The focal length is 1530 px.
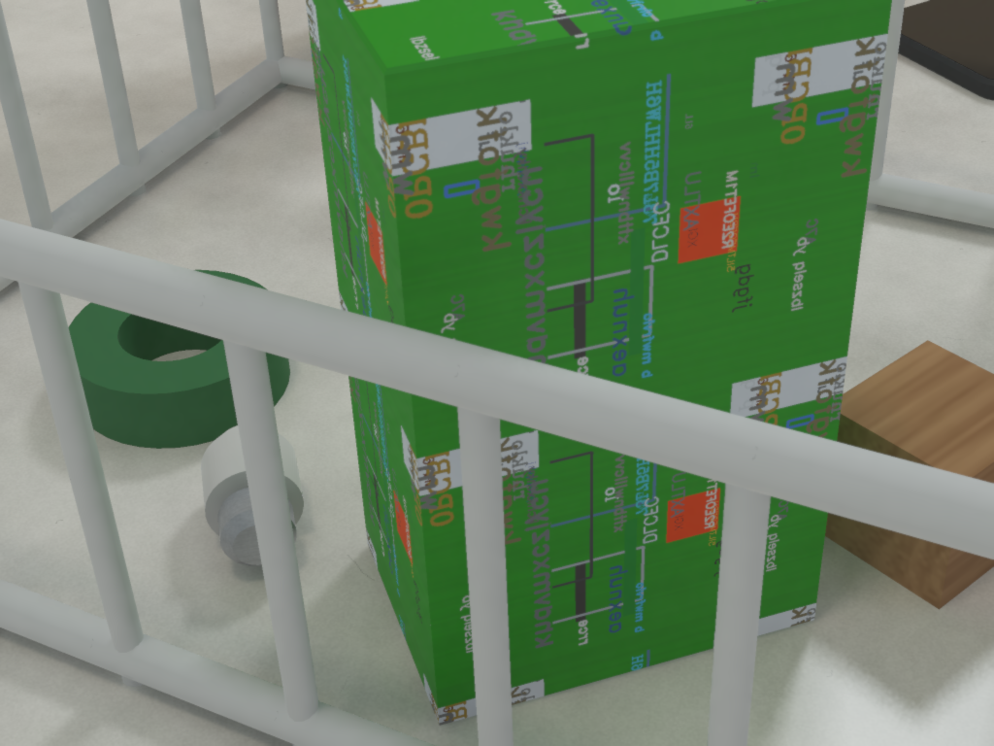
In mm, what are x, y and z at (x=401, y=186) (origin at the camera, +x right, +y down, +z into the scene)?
(-16, -32, 260)

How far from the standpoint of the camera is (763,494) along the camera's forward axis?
23.6 centimetres

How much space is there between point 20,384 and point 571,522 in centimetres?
20.6

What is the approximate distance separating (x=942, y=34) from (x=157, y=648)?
410 mm

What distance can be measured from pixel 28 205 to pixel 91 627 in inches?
7.46

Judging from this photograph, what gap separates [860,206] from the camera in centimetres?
29.5

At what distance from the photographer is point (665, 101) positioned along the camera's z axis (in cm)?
26.8

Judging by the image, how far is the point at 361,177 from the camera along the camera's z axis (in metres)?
0.286

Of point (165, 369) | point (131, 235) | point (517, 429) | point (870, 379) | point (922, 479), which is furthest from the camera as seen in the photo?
point (131, 235)

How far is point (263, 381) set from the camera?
0.909 ft

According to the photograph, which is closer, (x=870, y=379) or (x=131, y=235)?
(x=870, y=379)

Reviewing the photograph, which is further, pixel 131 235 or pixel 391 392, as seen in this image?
pixel 131 235

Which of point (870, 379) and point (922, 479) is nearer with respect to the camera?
point (922, 479)

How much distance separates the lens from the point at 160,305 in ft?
0.891

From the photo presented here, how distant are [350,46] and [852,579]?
0.188 m

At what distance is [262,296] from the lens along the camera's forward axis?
0.871ft

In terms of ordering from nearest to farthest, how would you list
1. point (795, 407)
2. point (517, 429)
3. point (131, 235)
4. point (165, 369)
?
1. point (517, 429)
2. point (795, 407)
3. point (165, 369)
4. point (131, 235)

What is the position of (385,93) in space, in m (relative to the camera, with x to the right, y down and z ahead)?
(-0.018, -0.045, 0.249)

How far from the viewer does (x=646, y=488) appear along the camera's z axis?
32.0 centimetres

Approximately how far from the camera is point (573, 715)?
34.3 centimetres

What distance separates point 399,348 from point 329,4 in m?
0.070

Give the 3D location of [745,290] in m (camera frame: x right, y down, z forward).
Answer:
(0.048, -0.016, 0.298)

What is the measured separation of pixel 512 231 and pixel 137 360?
0.186 metres
